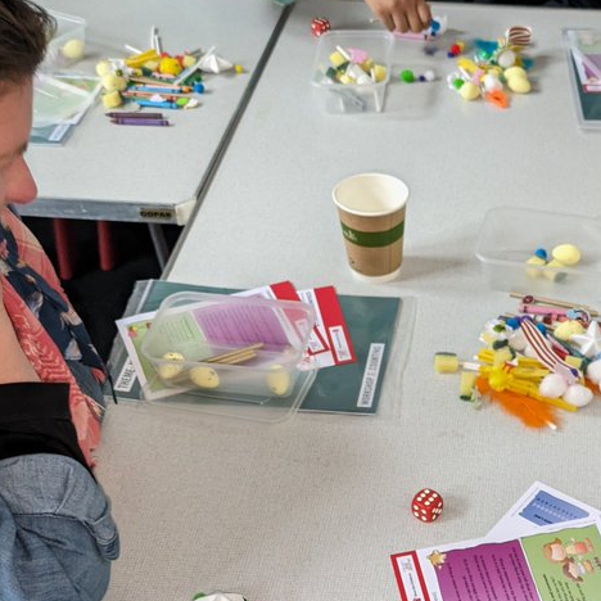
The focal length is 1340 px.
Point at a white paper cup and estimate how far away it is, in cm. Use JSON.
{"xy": [371, 222], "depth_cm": 136.4}
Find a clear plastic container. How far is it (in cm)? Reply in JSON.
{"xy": [229, 353], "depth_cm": 130.7}
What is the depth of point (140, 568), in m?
1.148
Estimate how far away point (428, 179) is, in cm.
160.5
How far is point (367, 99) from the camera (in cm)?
175.9
